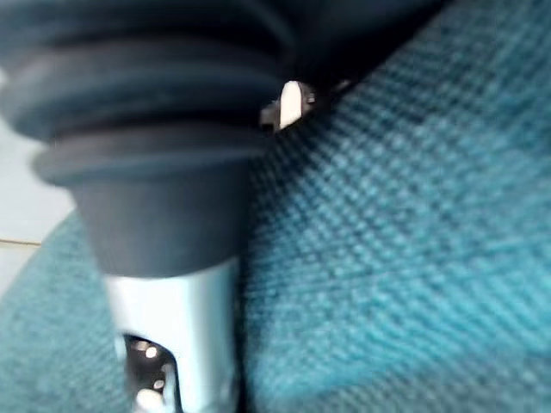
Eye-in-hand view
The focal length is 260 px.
lens-to-point (130,281) distance ... 6.6 centimetres.
range to point (219,366) ... 7.5 centimetres.
point (310,337) depth estimate ... 6.6 centimetres.
point (211,264) distance from lens ... 6.8 centimetres.
